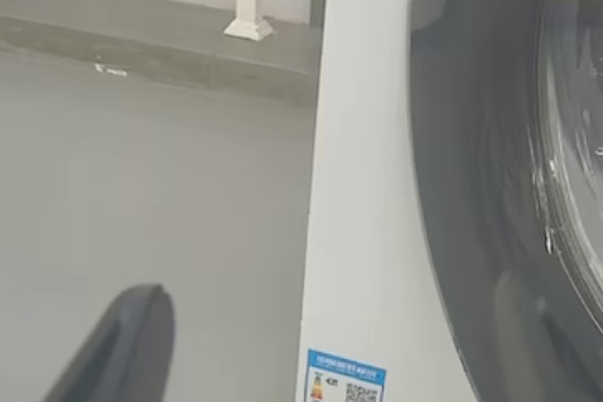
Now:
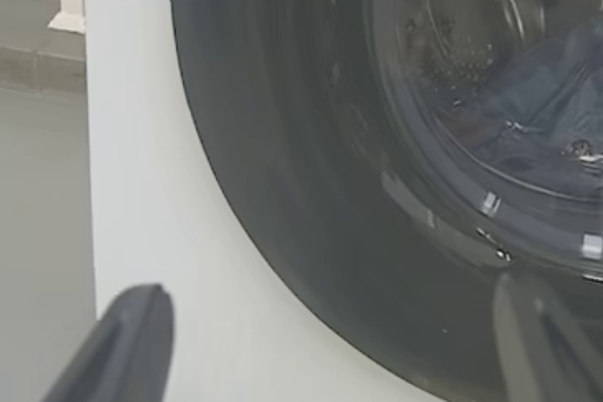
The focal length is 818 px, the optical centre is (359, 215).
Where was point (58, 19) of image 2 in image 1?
[233, 26]
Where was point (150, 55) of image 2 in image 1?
[376, 45]
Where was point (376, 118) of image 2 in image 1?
[565, 103]
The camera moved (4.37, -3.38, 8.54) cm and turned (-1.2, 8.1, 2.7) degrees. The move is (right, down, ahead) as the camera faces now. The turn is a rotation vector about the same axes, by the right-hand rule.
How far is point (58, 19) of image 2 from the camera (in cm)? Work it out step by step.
Match in image 1: (233, 26)
Lens distortion: small
With the camera's turn undone = (233, 26) rotated by (1.2, -8.1, -2.7) degrees = (101, 10)
Disparity in x = 101 - 58 = 43 px
Pixels from centre = 101 - 359 = -258 px
Depth = (focal length · move right - pixels from centre · move ahead) / disparity = (818 · 4.37 - (-258) · 8.54) / 43 = (3574.66 - (-2203.32)) / 43 = 5777.98 / 43 = 134.4 cm
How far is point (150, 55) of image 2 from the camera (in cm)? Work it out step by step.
Match in image 1: (376, 45)
Lens distortion: small
With the camera's turn undone = (376, 45) rotated by (1.2, -8.1, -2.7) degrees = (251, 28)
Disparity in x = 251 - 150 = 101 px
Pixels from centre = 251 - 359 = -108 px
Depth = (focal length · move right - pixels from centre · move ahead) / disparity = (818 · 4.37 - (-108) · 8.54) / 101 = (3574.66 - (-922.32)) / 101 = 4496.98 / 101 = 44.5 cm
